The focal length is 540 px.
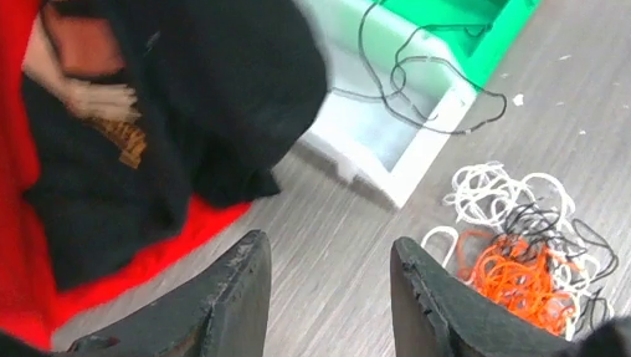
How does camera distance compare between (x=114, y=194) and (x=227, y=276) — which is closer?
(x=227, y=276)

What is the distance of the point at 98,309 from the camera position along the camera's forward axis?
45.8 cm

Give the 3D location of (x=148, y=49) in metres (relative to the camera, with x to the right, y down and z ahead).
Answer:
(-0.073, -0.057, 0.240)

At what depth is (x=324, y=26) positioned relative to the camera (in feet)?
1.639

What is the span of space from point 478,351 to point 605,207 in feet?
1.468

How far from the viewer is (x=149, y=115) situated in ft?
0.929

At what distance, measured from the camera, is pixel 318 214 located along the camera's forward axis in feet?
1.539

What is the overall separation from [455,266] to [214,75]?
1.004ft

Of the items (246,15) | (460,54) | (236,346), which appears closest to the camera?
(236,346)

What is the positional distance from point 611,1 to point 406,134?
0.249 m

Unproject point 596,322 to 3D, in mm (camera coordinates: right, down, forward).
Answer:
(227, 116, 420)

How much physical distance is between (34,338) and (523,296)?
1.093 feet

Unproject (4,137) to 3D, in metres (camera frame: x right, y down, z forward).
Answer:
(-0.238, -0.031, 0.419)

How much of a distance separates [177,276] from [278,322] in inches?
3.79

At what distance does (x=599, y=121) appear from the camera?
474mm

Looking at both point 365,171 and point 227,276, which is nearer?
point 227,276

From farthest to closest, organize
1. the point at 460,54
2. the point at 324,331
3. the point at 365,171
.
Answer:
the point at 460,54
the point at 324,331
the point at 365,171

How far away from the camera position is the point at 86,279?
17.04 inches

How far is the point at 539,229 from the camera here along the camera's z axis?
0.446m

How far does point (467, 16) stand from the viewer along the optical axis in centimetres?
51.6

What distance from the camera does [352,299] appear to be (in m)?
0.444

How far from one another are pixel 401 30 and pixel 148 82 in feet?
0.777

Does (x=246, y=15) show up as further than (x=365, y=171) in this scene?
No
